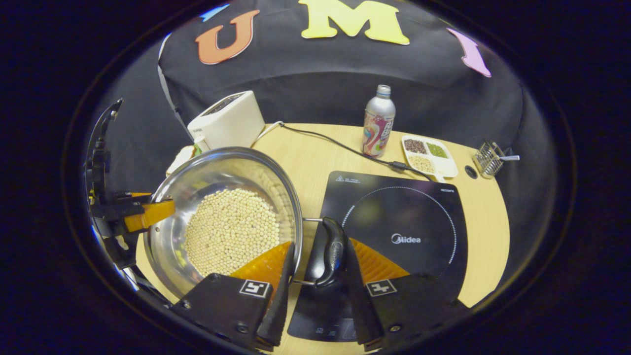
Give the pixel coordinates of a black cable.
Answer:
(334, 142)

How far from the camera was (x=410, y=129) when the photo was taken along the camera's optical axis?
52.8cm

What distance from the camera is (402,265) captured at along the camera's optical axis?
0.564 feet

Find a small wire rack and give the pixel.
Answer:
[488, 158]

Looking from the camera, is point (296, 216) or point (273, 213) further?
point (273, 213)

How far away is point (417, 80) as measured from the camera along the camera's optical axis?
0.353 metres

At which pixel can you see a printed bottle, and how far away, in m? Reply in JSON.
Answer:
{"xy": [376, 121], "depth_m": 0.298}

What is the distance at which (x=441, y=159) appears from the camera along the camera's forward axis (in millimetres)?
340

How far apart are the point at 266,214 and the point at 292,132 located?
364 millimetres

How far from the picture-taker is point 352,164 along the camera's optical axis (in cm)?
38.1

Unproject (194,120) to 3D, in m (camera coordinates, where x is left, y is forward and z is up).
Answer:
(0.340, 0.312, 0.193)

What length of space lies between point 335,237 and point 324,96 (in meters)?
0.562

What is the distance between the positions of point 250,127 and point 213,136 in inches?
5.77

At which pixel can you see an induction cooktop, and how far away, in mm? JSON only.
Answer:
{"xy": [404, 217], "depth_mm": 222}

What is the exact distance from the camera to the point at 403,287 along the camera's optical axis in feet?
0.185

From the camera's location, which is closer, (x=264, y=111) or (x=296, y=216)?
(x=296, y=216)

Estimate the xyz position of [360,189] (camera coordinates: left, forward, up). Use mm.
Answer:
(-75, 270, -16)

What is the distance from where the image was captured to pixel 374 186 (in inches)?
10.66

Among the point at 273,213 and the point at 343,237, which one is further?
the point at 273,213

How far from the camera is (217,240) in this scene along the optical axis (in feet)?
0.623

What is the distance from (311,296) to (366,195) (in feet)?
0.650
